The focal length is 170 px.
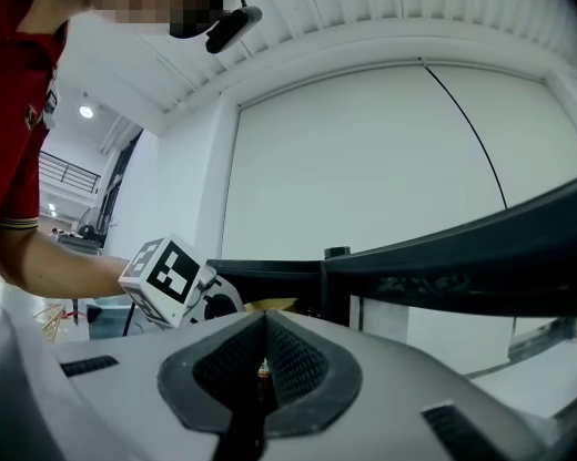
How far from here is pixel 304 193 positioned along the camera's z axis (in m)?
1.066

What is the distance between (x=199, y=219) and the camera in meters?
1.058

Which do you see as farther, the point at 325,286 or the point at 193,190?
the point at 193,190

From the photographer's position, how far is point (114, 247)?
1.624 m

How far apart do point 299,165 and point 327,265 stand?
105.0 cm

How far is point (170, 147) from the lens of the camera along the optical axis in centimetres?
155.0

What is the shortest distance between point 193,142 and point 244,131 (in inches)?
20.38

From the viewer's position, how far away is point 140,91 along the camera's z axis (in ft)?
4.193

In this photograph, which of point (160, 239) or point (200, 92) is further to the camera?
point (200, 92)

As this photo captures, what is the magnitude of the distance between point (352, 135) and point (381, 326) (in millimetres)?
1218

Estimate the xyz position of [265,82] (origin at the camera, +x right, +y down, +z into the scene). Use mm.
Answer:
(-183, -1493, 1342)

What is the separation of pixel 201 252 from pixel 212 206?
0.356 meters

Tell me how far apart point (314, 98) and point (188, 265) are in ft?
5.384

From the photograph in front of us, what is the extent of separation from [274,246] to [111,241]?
270.2 centimetres

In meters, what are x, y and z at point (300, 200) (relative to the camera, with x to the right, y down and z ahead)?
(0.076, -0.195, 1.067)

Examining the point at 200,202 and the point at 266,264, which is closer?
the point at 266,264

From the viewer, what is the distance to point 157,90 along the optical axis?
1355 millimetres

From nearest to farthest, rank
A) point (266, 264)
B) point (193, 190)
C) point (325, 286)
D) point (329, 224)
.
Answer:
point (325, 286) → point (266, 264) → point (329, 224) → point (193, 190)

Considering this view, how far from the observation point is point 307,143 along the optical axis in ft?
3.759

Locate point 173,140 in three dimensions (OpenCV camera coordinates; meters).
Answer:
(-1.349, -1.097, 1.571)

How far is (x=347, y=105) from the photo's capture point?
3.646ft

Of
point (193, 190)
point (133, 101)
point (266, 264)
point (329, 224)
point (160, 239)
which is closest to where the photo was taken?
point (160, 239)

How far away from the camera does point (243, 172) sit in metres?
1.291
